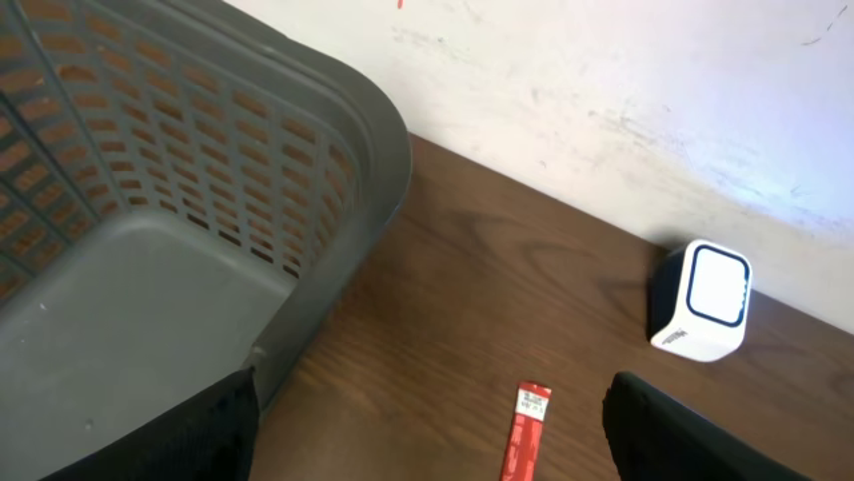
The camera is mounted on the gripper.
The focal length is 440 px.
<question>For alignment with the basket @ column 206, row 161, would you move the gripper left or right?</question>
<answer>Left</answer>
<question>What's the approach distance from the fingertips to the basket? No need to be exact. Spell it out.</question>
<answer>Two hundred sixty millimetres</answer>
